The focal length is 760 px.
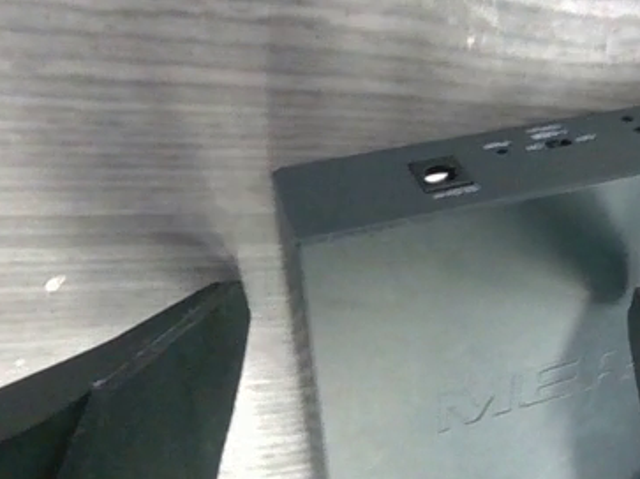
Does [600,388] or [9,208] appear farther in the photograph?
[600,388]

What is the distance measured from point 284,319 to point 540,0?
83 millimetres

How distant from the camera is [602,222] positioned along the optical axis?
13.5cm

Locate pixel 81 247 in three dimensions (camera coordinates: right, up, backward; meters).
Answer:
(-0.041, -0.001, -0.144)

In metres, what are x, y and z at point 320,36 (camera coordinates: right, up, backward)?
(0.000, 0.035, -0.131)

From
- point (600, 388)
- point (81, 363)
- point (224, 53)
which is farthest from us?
point (600, 388)

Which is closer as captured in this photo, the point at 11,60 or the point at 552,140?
the point at 11,60

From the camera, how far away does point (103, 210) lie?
0.141m

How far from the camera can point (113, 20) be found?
123 mm

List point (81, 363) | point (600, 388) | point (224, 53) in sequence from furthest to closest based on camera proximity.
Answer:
point (600, 388), point (224, 53), point (81, 363)

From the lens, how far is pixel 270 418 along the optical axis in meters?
0.179

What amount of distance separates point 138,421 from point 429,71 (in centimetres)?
7.8

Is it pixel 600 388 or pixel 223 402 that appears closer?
pixel 223 402

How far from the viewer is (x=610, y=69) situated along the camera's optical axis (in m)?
0.147

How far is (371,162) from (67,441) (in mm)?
75

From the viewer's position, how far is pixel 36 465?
0.265 ft

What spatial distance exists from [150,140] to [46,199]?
20 millimetres

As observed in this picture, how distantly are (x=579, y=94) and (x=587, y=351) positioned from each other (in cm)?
5.4

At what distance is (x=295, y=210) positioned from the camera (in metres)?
0.132

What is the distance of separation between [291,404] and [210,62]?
0.083m

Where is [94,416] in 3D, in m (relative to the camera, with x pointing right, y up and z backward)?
(-0.025, -0.020, -0.093)

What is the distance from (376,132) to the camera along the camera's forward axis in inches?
5.67

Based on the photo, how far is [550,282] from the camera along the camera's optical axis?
140 millimetres
